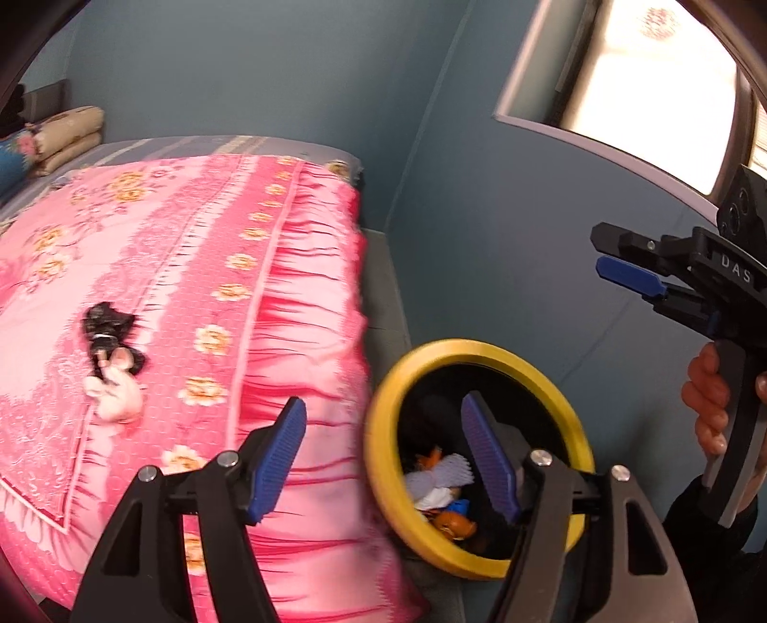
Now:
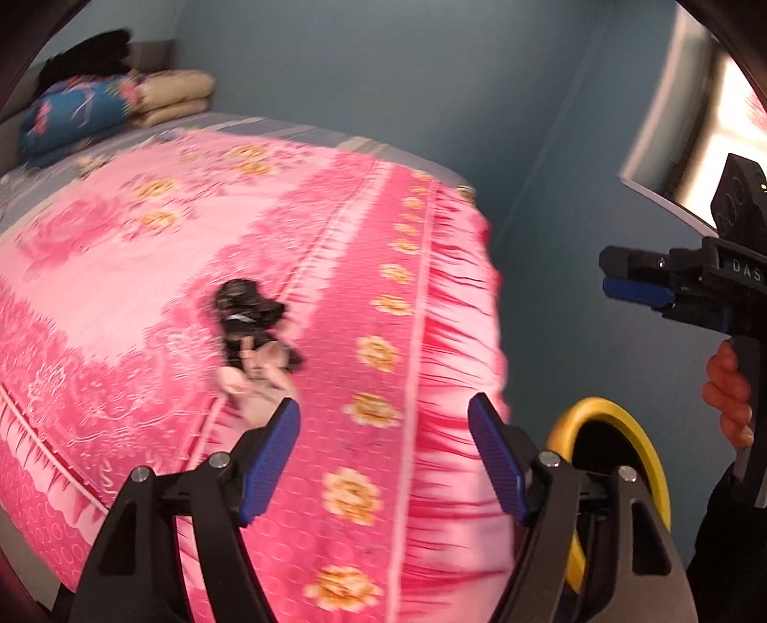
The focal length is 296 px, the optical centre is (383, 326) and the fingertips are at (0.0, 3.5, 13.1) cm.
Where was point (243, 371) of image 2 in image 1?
[100, 378]
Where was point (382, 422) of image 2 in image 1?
[210, 400]
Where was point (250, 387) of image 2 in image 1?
[103, 389]
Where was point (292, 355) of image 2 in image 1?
[136, 357]
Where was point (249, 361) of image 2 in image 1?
[106, 369]
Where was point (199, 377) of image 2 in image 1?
[80, 391]
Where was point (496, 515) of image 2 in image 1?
[336, 479]
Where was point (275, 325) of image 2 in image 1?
[129, 335]
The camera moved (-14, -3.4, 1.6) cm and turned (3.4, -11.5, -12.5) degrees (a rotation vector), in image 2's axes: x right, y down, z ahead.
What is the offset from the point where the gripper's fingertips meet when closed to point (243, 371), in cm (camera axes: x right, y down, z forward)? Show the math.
In image 1: (100, 378)
Lens distortion: too large to triangulate
Depth by eye ≈ 24.9 cm
Right of the camera ≈ -13.0 cm
Down from the camera ≈ 4.2 cm
Offset = (right, down, depth) - fingertips = (-13.0, 4.2, 24.9) - (0.0, 3.5, 13.1) = (-13.0, 0.7, 11.8) cm
Between the fingers? no
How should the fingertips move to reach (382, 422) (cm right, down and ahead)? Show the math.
In image 1: (210, 400)
Lens distortion: too large to triangulate
Depth by eye ≈ 27.8 cm
Right of the camera ≈ -0.1 cm
Down from the camera ≈ 9.4 cm
Offset = (right, down, depth) - fingertips = (-0.1, 9.4, 27.8) - (0.0, 3.5, 13.1) = (-0.1, 5.9, 14.7) cm
Between the fingers? no
